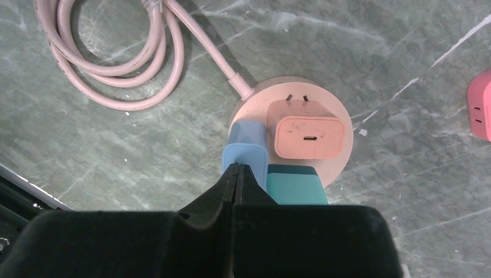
For this frame, decide whether the end effector is aligned with the blue charger block at column 246, row 147 to within 3 cm. (Y/N) -> Y.
What's the distance from my viewpoint to the blue charger block at column 246, row 147, in centimetres? -> Approximately 14.5 cm.
how far is the hand from the pink charger at column 479, row 87 at the finger tips
I need it in centimetres. -> Approximately 21.5 cm.
